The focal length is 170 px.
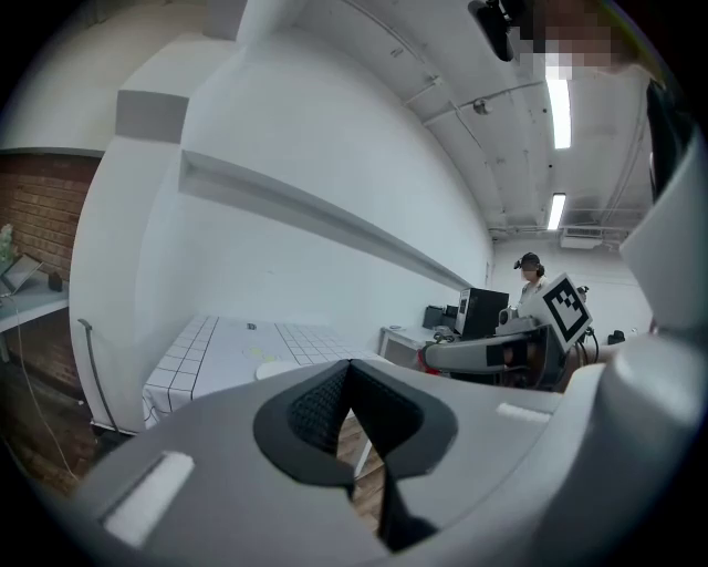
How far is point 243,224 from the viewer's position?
0.74 m

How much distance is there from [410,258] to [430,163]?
1124 millimetres

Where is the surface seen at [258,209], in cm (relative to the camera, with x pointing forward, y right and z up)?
(77.6, -49.8, 37.6)

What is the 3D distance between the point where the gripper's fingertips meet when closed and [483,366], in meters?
0.11

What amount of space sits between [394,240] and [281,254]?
0.85 metres

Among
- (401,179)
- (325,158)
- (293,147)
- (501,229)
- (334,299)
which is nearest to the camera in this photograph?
(293,147)

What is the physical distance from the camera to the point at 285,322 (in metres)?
0.93

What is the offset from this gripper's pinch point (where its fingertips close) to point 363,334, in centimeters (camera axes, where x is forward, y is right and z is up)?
(118.5, 7.7, -37.9)

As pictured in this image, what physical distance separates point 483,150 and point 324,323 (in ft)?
9.95

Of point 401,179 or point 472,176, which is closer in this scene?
point 401,179

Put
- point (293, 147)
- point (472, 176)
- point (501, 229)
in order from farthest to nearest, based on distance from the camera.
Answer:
point (501, 229)
point (472, 176)
point (293, 147)

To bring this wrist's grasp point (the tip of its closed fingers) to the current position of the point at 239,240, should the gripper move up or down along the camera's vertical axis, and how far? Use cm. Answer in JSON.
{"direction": "up", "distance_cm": 25.6}

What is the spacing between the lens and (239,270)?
756 mm

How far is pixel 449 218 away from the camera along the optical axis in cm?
182.8

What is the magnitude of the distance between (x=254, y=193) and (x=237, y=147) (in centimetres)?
24.9

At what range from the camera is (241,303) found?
77.4cm

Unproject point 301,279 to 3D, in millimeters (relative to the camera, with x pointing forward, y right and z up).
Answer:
(961, -302, 8)

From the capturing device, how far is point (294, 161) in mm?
717

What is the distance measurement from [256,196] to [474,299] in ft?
5.53

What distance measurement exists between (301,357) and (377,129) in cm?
158.8

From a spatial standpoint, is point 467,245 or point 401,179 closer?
point 401,179

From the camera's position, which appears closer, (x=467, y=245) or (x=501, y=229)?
(x=467, y=245)

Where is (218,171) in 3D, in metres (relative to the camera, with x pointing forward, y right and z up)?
(0.597, -0.655, 0.537)

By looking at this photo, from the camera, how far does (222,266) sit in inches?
27.78

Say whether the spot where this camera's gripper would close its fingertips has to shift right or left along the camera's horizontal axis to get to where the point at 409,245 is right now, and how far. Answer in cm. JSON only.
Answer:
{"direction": "right", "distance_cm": 46.6}

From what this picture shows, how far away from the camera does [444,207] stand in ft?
5.66

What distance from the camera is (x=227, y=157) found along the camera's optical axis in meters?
0.53
